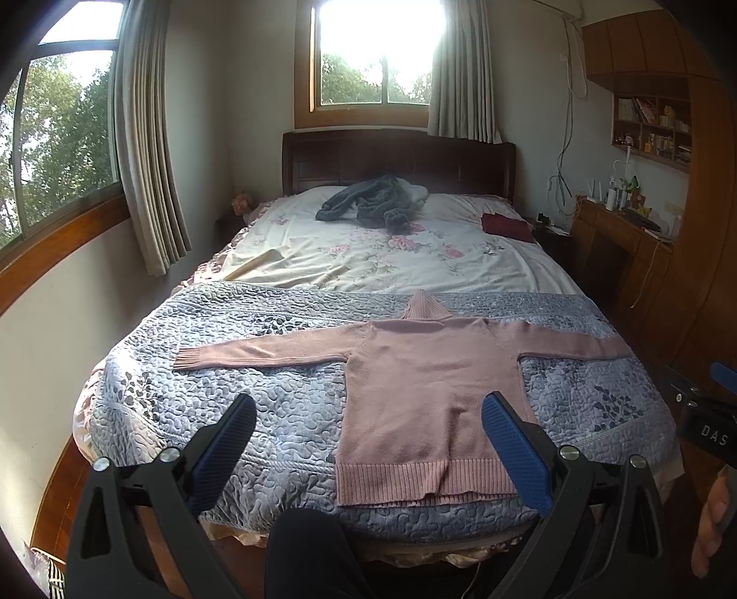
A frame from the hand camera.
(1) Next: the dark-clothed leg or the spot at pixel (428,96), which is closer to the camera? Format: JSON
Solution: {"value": "dark-clothed leg"}
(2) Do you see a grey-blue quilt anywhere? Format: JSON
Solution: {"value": true}
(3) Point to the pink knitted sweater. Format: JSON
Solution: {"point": [429, 392]}
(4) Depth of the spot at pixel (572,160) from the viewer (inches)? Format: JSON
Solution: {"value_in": 68.6}
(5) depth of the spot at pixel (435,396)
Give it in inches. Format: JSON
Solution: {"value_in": 24.0}
